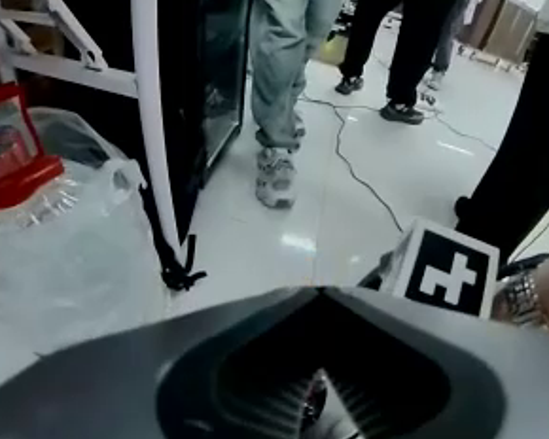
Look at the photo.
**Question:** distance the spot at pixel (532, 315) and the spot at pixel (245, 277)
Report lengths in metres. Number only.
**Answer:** 0.643

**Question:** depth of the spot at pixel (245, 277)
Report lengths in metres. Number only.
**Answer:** 0.742

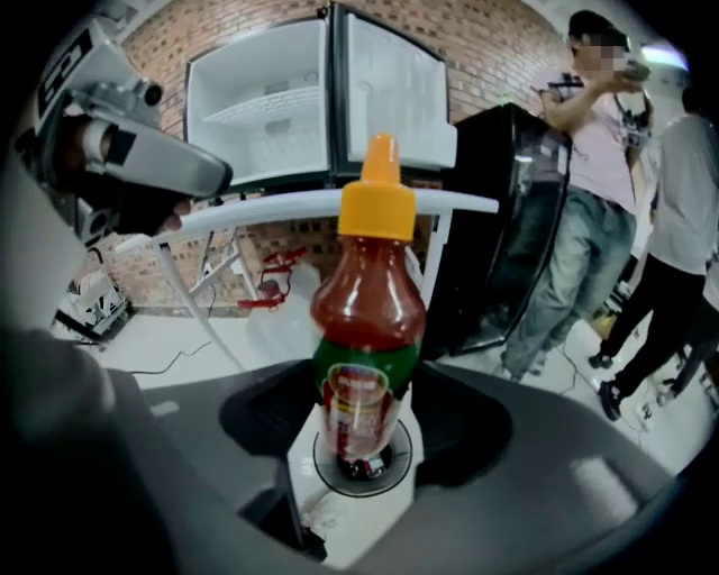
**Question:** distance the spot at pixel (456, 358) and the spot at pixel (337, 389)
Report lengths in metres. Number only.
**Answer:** 0.899

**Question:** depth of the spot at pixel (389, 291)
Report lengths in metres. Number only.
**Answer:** 0.064

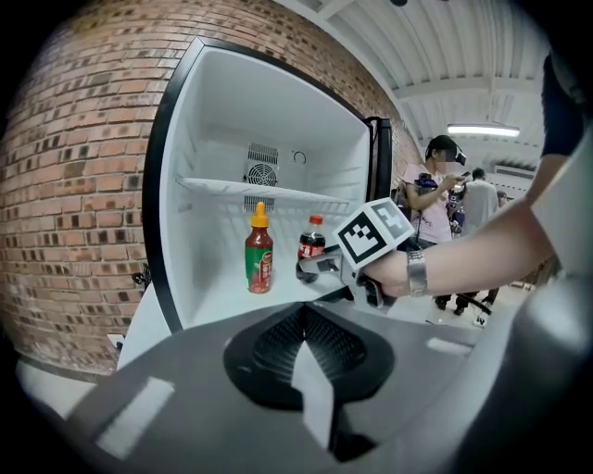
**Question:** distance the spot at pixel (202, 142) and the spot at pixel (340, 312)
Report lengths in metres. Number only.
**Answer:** 0.418

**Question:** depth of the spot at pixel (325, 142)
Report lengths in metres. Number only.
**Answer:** 0.371

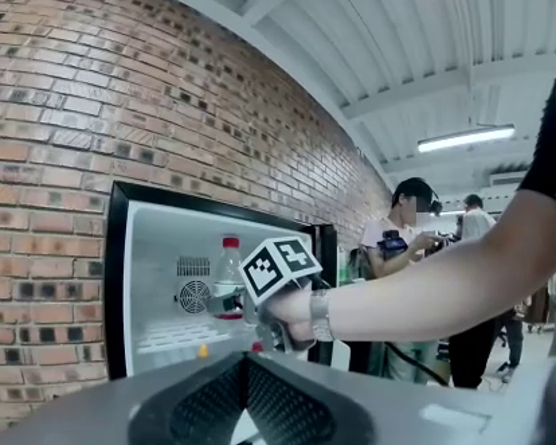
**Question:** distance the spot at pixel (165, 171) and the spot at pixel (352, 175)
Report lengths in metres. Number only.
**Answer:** 1.767

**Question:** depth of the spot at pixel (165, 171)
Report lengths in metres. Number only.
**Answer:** 0.604

